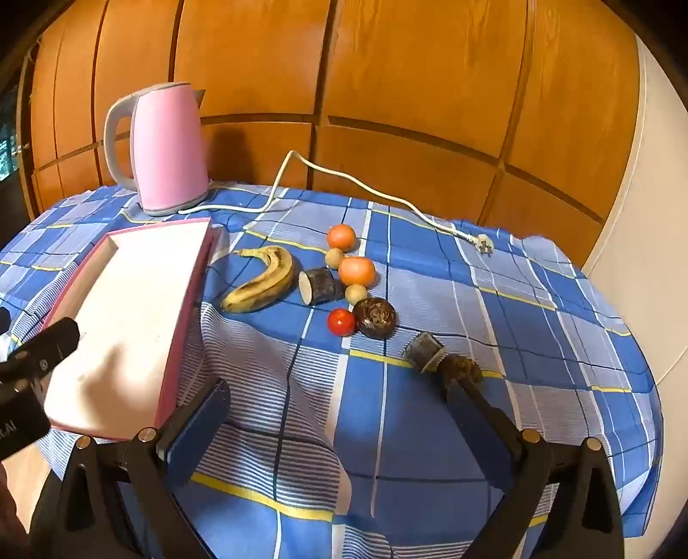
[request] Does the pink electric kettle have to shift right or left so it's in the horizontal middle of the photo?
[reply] Right.
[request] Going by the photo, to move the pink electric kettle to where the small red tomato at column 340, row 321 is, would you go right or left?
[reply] Right.
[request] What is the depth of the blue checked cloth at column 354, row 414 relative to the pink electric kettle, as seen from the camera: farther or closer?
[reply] Closer.
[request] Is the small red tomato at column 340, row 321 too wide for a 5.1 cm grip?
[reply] No.
